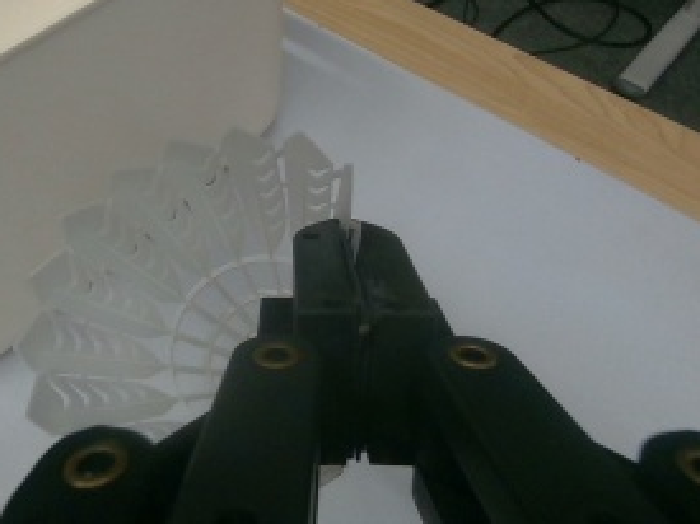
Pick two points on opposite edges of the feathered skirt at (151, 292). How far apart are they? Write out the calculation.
Physical span ~ 10.0 cm
Edge pixels: (48, 430), (265, 142)
Apparent span = sqrt((265 - 48)**2 + (430 - 142)**2) = 361 px
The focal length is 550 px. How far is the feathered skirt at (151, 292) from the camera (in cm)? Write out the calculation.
Depth = focal length * physical span / apparent span = 550 * 10.0 / 361 = 15.2 cm
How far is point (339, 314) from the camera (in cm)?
8.1
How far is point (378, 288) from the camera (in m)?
0.087
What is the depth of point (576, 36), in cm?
140.2
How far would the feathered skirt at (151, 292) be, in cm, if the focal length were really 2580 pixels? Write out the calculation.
Depth = focal length * physical span / apparent span = 2580 * 10.0 / 361 = 71.5 cm
